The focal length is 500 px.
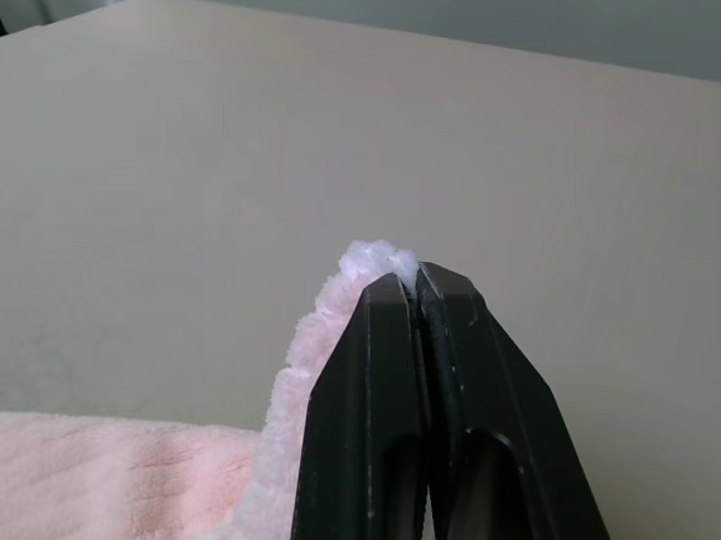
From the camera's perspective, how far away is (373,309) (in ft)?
0.25

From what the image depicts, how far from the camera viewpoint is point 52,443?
0.21 metres

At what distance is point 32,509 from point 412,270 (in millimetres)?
184

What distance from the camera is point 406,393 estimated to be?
0.06m

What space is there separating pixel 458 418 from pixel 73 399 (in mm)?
227

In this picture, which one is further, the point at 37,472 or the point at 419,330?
the point at 37,472

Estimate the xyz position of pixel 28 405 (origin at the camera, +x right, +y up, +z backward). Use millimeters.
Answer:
(-154, -63, -229)

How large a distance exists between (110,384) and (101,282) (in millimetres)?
82

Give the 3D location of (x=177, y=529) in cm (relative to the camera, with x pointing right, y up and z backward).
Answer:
(-6.5, -9.2, -17.7)

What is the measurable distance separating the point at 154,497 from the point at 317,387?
156 millimetres

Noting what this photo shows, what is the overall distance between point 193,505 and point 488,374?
0.16 meters

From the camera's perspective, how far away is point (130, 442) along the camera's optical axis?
0.21 metres

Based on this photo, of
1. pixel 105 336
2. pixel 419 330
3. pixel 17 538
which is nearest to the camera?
pixel 419 330

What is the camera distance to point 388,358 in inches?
2.65

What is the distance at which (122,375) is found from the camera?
241 mm

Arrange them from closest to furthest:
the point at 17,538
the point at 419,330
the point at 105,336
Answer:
the point at 419,330 → the point at 17,538 → the point at 105,336

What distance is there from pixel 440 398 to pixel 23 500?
0.20 metres

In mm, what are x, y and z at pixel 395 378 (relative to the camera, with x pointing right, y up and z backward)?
(5, -14, -65)

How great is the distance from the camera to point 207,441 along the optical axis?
0.21 m

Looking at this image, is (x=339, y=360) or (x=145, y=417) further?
(x=145, y=417)

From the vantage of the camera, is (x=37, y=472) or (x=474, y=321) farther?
(x=37, y=472)

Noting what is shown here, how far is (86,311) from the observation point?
277 millimetres

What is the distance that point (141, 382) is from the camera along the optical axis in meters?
0.24
